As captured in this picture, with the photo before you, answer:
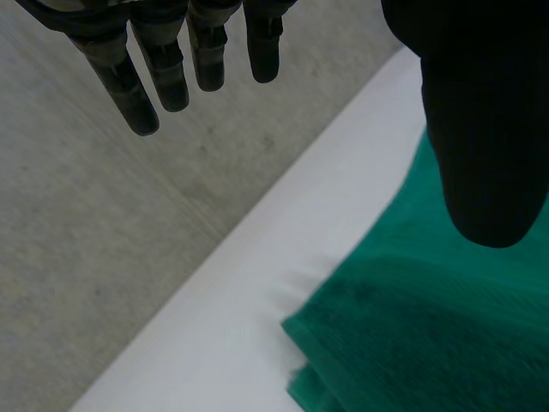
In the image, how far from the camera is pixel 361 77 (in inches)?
31.75

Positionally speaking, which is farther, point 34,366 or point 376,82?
point 376,82

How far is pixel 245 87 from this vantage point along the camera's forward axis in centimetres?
68.0

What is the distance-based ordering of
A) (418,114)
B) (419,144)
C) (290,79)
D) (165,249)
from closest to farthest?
1. (419,144)
2. (418,114)
3. (165,249)
4. (290,79)

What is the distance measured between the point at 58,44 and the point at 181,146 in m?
0.249

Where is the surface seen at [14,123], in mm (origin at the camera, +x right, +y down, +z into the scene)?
(-404, -133, 517)

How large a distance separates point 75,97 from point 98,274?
0.296 metres

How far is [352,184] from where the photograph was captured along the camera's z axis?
402 millimetres

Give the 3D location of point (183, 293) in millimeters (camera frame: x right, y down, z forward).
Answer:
(-157, 145, 571)

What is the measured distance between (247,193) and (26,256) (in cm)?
38.2

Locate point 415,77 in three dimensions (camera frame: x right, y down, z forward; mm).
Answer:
(233, -218, 555)

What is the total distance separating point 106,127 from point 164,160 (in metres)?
0.108

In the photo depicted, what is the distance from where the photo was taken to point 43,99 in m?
0.534

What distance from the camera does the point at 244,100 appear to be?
0.678 meters

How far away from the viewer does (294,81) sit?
728mm

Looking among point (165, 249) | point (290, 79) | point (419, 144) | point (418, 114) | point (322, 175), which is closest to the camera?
point (419, 144)

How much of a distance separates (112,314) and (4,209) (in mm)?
233

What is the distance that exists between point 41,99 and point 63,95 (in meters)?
0.031

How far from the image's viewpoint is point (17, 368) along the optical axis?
1.681ft

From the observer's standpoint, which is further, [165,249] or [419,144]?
[165,249]

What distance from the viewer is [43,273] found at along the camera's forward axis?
528mm

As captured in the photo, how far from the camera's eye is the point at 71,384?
21.29 inches
